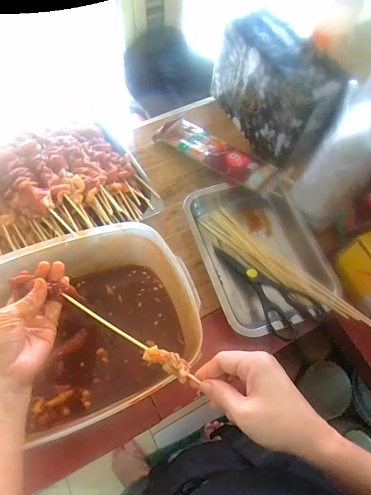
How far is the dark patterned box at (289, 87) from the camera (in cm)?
63.6
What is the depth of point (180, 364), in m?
0.364
